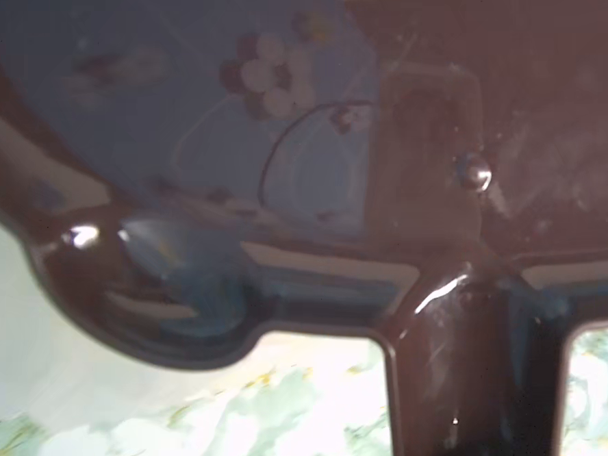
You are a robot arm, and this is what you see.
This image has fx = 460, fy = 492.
Measured from the camera, pixel (360, 381) sits behind pixel (98, 91) by 33.3 cm.
Depth comparison of pixel (357, 426) and pixel (357, 42): the farther is pixel (357, 426).
Relative to the camera, pixel (244, 35) sits at a depth of 8.1 cm.
